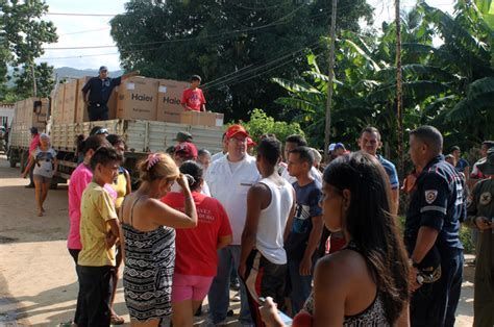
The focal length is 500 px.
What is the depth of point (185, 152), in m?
4.60
